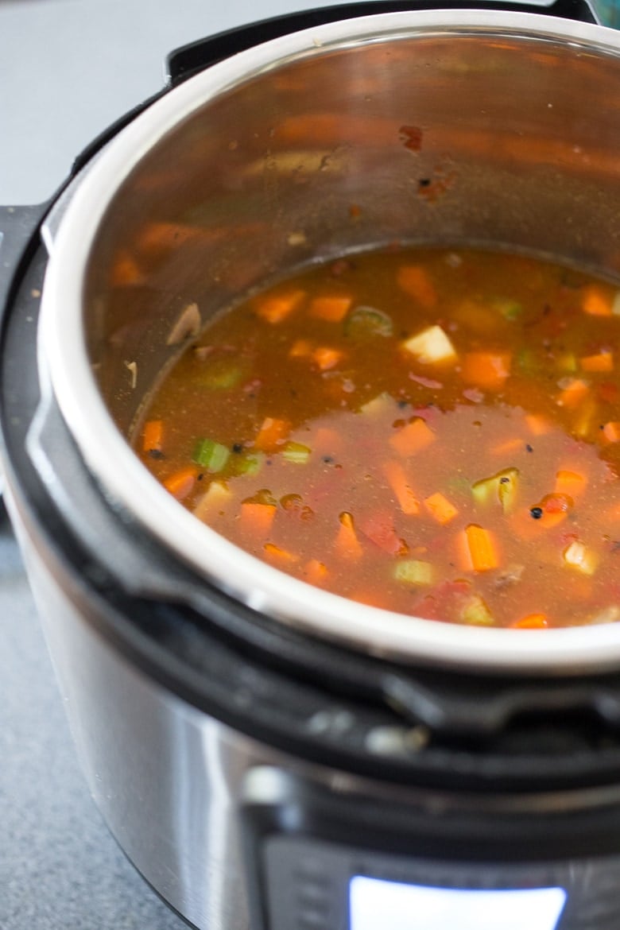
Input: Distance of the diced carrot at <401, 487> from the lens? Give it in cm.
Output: 52.5 cm.
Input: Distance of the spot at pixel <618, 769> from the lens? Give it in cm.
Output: 35.8 cm.
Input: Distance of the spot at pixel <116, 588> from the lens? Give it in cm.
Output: 37.9 cm.
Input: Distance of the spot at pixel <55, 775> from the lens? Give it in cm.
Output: 52.6 cm.
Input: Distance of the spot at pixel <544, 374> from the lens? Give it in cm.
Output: 57.0 cm.
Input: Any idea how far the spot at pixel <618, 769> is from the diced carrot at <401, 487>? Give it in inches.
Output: 7.2 in.
